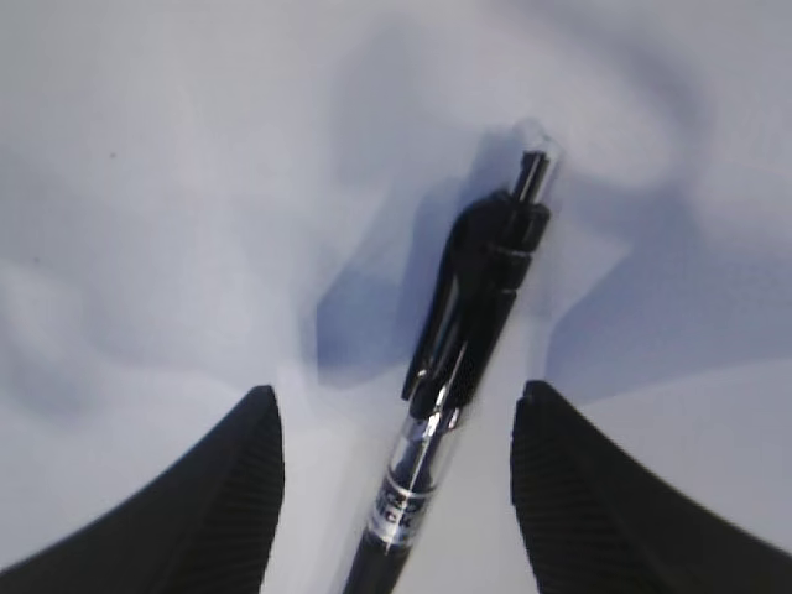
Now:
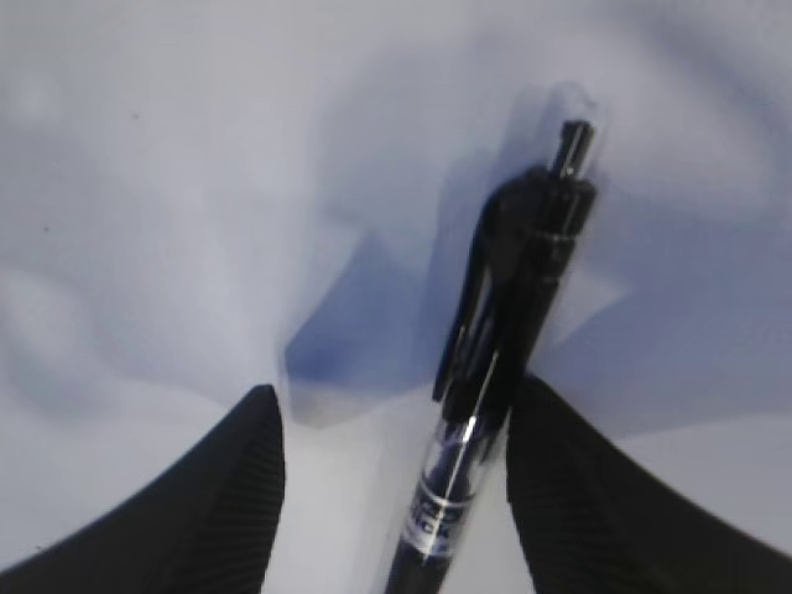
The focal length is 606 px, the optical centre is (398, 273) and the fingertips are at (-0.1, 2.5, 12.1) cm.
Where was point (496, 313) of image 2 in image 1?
[462, 319]
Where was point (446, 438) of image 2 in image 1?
[412, 433]
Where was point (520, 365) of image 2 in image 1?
[481, 365]
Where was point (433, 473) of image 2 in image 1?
[399, 466]
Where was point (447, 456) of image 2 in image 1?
[412, 450]
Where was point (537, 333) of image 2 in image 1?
[498, 336]
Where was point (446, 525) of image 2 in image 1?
[408, 515]
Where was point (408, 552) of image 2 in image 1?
[372, 541]
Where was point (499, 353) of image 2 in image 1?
[463, 355]
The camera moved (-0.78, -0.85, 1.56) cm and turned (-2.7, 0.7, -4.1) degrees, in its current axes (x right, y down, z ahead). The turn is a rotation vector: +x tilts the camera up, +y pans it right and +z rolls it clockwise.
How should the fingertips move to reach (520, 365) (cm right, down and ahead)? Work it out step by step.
In image 1: (481, 365)
Lens distortion: small
Without the rotation = (481, 365) rotated by (2.7, -0.7, 4.1) degrees = (467, 341)
Shift in x = 467 − 520 = -53 px
Pixels from centre = 467 − 398 = 69 px
Depth = (focal length × move right − pixels from centre × move ahead) / shift = (606 × (-0.78) − 69 × 1.56) / (-53) = (-472.68 − 107.64) / (-53) = -580.32 / (-53) = 10.9 cm
Right of the camera = (x − centre x) × depth / focal length = (520 − 398) × 10.9 / 606 = 2.2 cm
Down from the camera = (y − centre y) × depth / focal length = (365 − 273) × 10.9 / 606 = 1.7 cm
From the fingertips = (right, down, depth) − fingertips = (2.2, 1.7, 10.9) − (-0.1, 2.5, 12.1) = (2.3, -0.8, -1.2) cm
Between the fingers? maybe
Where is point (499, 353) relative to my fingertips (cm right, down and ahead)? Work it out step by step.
In image 1: (463, 355)
Lens distortion: small
Without the rotation = (463, 355) rotated by (2.7, -0.7, 4.1) degrees = (450, 330)
Shift in x = 450 − 499 = -49 px
Pixels from centre = 450 − 398 = 52 px
Depth = (focal length × move right − pixels from centre × move ahead) / shift = (606 × (-0.78) − 52 × 1.56) / (-49) = (-472.68 − 81.12) / (-49) = -553.8 / (-49) = 11.3 cm
Right of the camera = (x − centre x) × depth / focal length = (499 − 398) × 11.3 / 606 = 1.9 cm
Down from the camera = (y − centre y) × depth / focal length = (353 − 273) × 11.3 / 606 = 1.5 cm
From the fingertips = (right, down, depth) − fingertips = (1.9, 1.5, 11.3) − (-0.1, 2.5, 12.1) = (2.0, -1.0, -0.8) cm
Between the fingers? maybe
